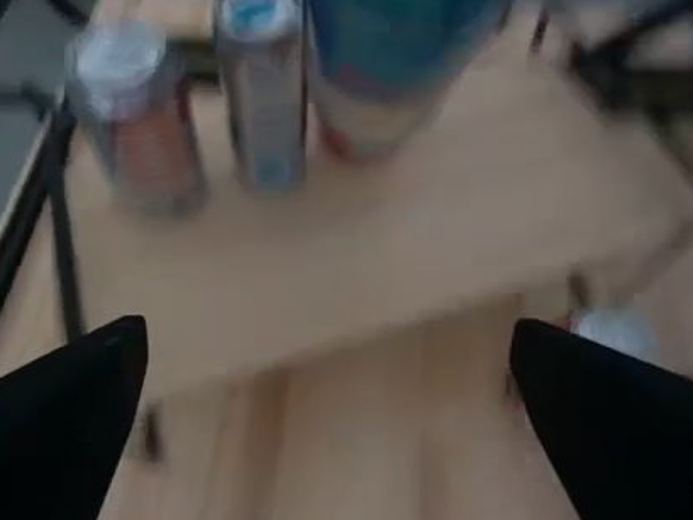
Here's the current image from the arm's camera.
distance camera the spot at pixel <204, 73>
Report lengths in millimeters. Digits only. 629
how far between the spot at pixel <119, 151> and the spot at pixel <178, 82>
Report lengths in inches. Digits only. 2.0
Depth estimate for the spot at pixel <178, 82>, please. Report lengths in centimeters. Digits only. 28.6
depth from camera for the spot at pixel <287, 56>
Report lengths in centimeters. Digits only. 28.8
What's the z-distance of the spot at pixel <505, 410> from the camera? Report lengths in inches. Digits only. 18.5
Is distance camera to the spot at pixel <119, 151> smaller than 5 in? no
